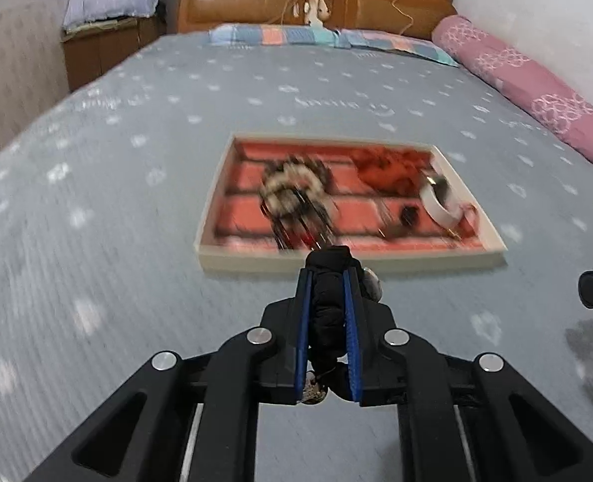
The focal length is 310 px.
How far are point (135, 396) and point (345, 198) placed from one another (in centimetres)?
36.1

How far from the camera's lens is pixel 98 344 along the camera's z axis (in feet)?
0.735

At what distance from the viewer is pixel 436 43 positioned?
1.376 m

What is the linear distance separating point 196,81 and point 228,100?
8.14 inches

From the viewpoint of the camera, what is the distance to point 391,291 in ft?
0.958

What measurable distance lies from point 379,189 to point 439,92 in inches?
26.73

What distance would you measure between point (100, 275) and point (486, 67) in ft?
5.051

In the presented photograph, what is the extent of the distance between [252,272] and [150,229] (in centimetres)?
14.0

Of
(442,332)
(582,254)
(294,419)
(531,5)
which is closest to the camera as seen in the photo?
(294,419)

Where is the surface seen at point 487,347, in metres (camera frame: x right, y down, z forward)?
(0.178, 0.109, 0.242)

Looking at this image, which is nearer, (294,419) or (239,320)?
(294,419)

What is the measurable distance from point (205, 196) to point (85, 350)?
0.782 feet

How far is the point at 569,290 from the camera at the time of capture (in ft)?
0.911

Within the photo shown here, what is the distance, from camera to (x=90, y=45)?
1226mm

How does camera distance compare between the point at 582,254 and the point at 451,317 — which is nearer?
the point at 451,317

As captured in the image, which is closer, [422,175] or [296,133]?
[422,175]

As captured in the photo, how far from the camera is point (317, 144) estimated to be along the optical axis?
0.451m

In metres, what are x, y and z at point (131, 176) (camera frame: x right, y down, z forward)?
(-0.246, -0.087, 0.403)

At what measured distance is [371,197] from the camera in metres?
0.395

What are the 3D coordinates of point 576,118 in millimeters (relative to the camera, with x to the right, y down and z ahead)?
(901, -365, 623)

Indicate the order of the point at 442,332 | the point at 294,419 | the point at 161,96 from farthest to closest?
1. the point at 161,96
2. the point at 442,332
3. the point at 294,419

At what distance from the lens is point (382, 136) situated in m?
0.536

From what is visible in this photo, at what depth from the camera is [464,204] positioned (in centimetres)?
37.0
